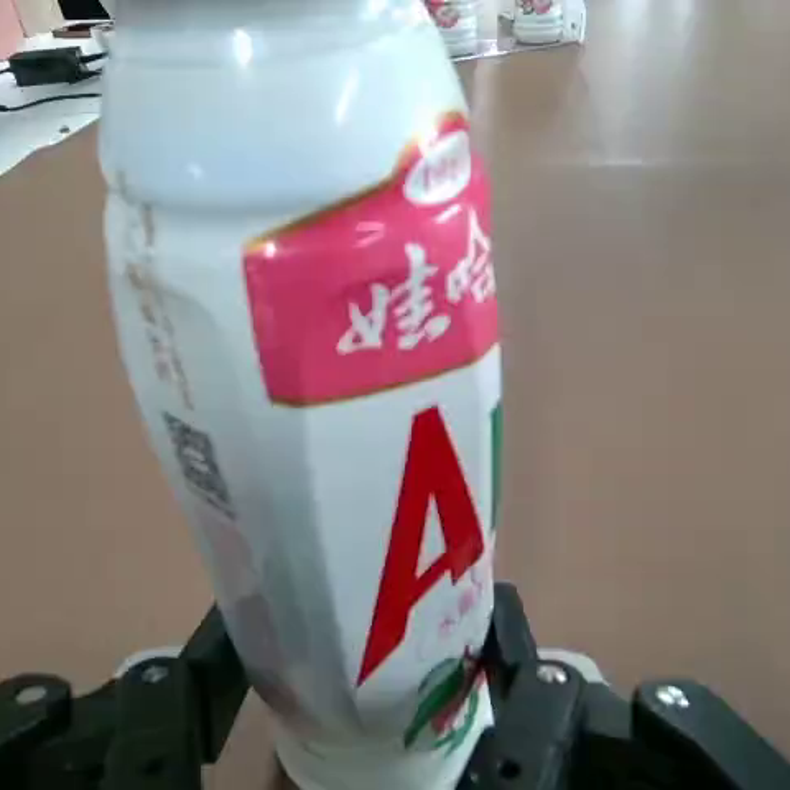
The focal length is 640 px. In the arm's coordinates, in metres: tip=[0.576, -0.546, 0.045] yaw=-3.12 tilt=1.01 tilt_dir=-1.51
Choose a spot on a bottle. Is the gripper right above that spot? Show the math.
Bottle: at (303, 283)
Where the gripper would land: (390, 698)
Gap right in the picture ≈ 0.005 m, after correcting for the viewing angle (in raw pixels, the point is left of the landing spot)
Gap up in the picture ≈ -0.030 m, after correcting for the viewing angle (in raw pixels, the point is above the landing spot)
Picture right, in the arm's axes = (cos(yaw), sin(yaw)) = (cos(-3.12), sin(-3.12)) = (-1.000, -0.022)
Picture up, in the arm's axes = (-sin(yaw), cos(yaw)) = (0.022, -1.000)
Move = gap right · picture right + gap up · picture up = 0.005 · (-1.000, -0.022) + (-0.030) · (0.022, -1.000) = (-0.006, 0.030) m
Goal = tip + move = (0.576, -0.546) + (-0.006, 0.030) = (0.570, -0.516) m
Distance to move = √((-0.006)² + 0.030²) = 0.031 m
Lined up (within 0.02 m)? 0.031 ≥ 0.02, so no
